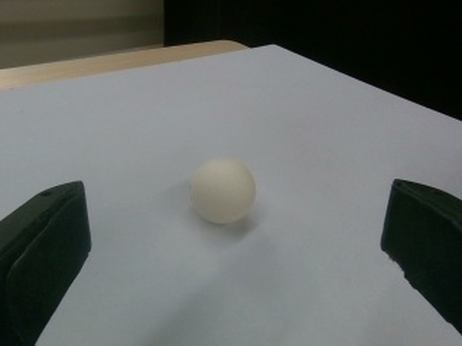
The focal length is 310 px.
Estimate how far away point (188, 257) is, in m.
0.18
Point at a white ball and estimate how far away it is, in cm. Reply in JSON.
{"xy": [223, 192], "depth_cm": 17.6}
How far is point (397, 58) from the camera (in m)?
0.72
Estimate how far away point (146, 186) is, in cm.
21.6
